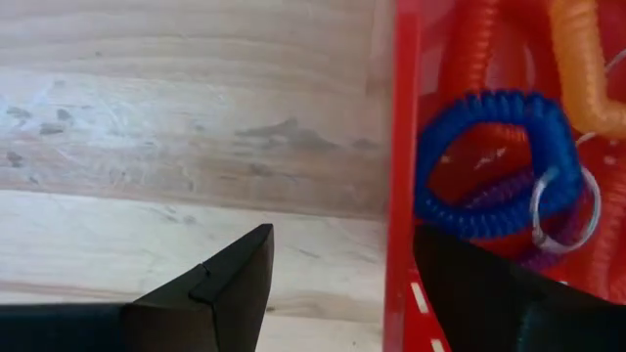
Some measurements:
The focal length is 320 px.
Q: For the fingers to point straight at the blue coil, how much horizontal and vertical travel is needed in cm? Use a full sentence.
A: To face the blue coil head-on, the hand should translate 5.2 cm to the right and 4.3 cm up.
